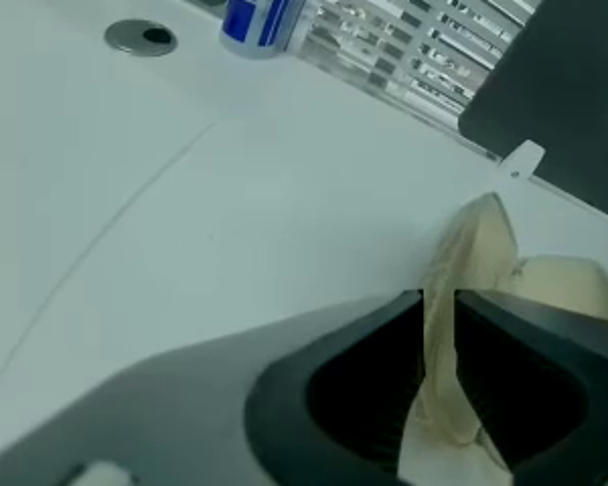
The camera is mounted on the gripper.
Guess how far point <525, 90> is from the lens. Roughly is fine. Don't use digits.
Two hundred forty-one millimetres.
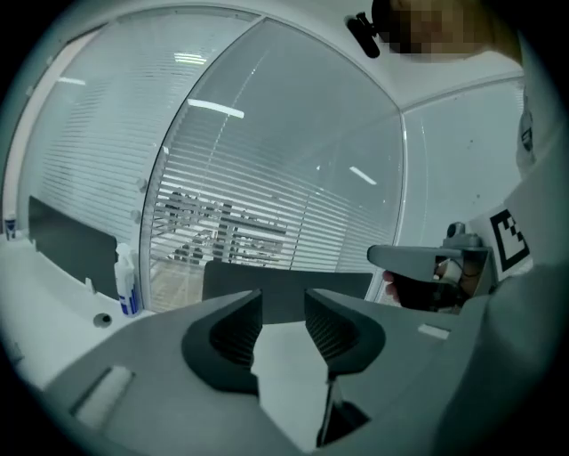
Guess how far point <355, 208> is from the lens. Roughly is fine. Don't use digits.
Five hundred eighty-five millimetres.
